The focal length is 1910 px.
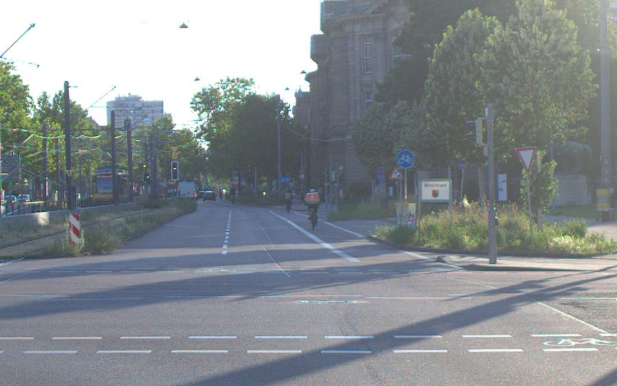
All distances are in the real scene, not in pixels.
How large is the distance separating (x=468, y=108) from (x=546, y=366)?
53.5 metres

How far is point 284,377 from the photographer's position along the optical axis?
1579 cm

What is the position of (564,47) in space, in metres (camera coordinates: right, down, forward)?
(7.36, -4.17, 55.20)

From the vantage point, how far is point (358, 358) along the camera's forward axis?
17.7 meters

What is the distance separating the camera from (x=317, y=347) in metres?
18.7

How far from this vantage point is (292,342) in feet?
63.8

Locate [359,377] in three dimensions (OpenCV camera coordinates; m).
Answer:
(0.42, 1.52, 15.80)

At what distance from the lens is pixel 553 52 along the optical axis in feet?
181

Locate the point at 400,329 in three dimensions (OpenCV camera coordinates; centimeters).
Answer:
(101, 149, 2099)

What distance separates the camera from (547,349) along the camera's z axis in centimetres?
1845

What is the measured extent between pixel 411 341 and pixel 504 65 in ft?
122

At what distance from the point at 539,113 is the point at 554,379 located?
40247 millimetres

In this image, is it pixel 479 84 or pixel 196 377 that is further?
pixel 479 84

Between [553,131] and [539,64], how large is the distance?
79.3 inches

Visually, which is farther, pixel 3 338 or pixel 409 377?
pixel 3 338

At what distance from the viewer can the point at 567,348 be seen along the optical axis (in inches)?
726

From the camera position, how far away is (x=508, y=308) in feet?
81.8

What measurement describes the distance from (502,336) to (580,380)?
4516 mm

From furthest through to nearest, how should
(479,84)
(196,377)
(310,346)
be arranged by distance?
1. (479,84)
2. (310,346)
3. (196,377)

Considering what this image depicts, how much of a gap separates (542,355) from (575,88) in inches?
1503

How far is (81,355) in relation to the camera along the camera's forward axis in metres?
17.9

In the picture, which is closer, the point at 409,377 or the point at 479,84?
the point at 409,377

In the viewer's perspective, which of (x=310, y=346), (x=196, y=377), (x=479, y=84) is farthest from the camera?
(x=479, y=84)
